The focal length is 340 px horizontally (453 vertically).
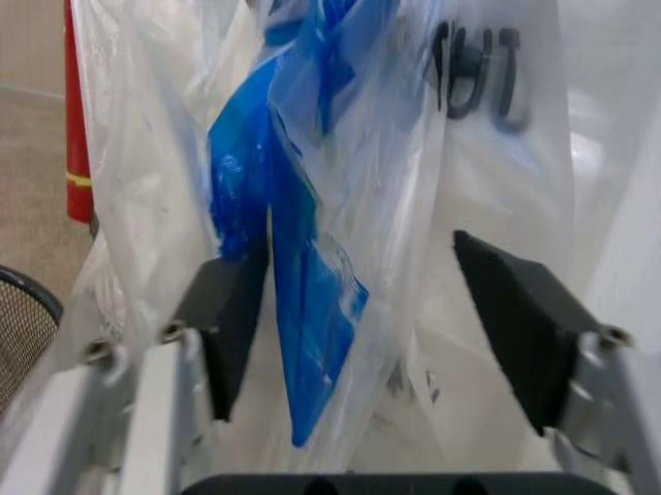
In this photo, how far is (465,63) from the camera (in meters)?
0.166

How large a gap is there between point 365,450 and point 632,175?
16.8cm

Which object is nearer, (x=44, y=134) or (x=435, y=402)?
(x=435, y=402)

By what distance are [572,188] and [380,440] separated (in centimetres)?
14.4

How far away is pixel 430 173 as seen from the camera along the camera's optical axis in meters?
0.181

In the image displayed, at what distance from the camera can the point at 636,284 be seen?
0.454 ft

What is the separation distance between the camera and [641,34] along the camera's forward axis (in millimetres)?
117

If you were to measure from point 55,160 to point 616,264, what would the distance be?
143.6 centimetres

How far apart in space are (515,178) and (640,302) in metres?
0.064

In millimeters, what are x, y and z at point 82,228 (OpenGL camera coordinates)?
(-627, 36, -848)

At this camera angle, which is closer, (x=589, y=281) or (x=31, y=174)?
(x=589, y=281)

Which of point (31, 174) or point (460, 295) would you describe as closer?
point (460, 295)

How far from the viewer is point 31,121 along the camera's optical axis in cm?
130.4

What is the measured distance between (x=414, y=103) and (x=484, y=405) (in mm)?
127

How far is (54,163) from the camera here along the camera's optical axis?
3.575ft

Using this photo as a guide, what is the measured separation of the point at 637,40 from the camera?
0.386ft

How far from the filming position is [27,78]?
156.4 centimetres

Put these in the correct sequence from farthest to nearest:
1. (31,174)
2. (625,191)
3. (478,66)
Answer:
(31,174) > (478,66) > (625,191)

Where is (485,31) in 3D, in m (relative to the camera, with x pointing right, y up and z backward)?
(0.076, 0.078, -0.159)

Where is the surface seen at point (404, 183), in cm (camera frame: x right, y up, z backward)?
(4.3, 2.7, -18.6)

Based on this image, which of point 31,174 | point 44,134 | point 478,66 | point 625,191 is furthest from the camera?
point 44,134

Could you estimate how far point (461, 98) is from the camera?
16.9cm
